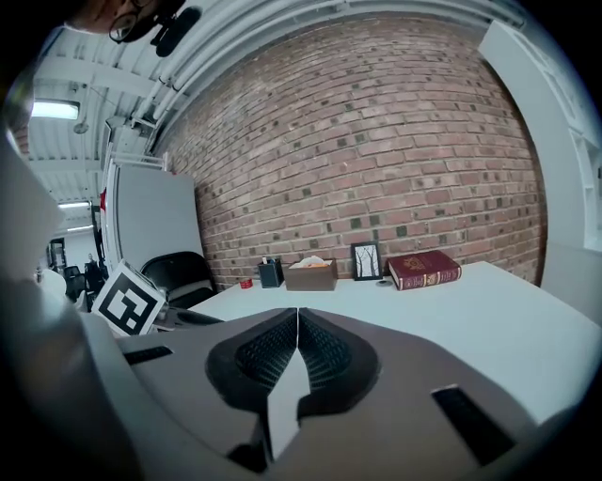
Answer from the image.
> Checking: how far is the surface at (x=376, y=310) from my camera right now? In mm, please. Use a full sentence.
The camera sees the surface at (x=376, y=310) at a depth of 333 mm.
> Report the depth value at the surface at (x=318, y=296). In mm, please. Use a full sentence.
Along the camera's viewing axis, the surface at (x=318, y=296) is 487 mm out.
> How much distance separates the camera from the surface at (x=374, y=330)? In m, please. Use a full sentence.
Relative to the camera, the surface at (x=374, y=330) sits at a depth of 0.067 m.
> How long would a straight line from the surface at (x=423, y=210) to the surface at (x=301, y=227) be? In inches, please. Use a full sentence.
Between the surface at (x=423, y=210) and the surface at (x=301, y=227), the distance is 20.6 in.
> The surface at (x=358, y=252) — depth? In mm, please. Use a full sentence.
The distance between the lens and the surface at (x=358, y=252) is 558 mm.
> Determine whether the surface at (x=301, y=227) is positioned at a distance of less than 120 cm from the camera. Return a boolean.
True
